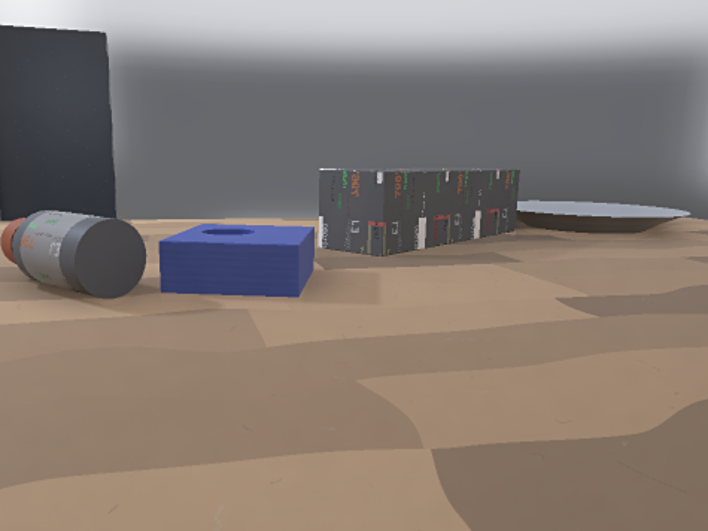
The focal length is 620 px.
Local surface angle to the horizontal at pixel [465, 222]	90 deg
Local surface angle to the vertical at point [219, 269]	0 deg
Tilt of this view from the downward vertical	80 deg
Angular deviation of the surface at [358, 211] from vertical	0 deg
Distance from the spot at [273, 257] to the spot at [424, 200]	22 cm
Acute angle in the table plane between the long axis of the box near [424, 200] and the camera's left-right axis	52 deg
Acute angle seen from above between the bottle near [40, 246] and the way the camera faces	55 deg
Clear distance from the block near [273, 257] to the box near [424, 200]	8 cm
